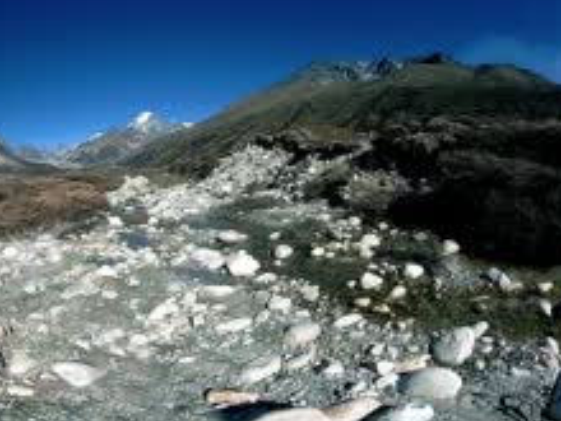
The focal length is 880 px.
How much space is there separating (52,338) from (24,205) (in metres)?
13.1

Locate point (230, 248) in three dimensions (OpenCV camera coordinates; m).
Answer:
(-0.85, 0.66, 15.32)

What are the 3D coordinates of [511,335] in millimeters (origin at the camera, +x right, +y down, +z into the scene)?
(2762, 1492, 10530)

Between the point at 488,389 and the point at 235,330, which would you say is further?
the point at 235,330

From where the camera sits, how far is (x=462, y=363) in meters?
9.39

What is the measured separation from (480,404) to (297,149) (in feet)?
60.6

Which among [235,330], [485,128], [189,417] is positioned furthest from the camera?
[485,128]

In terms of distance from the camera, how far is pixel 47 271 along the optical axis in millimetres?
13240

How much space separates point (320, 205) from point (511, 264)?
5946 millimetres

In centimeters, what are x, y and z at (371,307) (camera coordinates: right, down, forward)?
(119, 127, 1159)

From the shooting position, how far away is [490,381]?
8839 millimetres

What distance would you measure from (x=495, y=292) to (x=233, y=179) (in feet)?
46.1

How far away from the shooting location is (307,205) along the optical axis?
63.9ft

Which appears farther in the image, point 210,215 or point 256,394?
point 210,215

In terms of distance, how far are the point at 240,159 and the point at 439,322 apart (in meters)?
18.1

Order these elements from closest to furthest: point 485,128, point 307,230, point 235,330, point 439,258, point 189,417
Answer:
point 189,417, point 235,330, point 439,258, point 307,230, point 485,128

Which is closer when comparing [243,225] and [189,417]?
[189,417]

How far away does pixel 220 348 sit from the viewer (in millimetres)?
10105

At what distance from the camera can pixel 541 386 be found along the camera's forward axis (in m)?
8.57

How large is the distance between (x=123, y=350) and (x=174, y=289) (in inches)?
94.9

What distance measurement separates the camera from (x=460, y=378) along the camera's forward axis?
28.7 feet

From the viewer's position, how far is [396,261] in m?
14.1

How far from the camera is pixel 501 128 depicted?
2482 centimetres
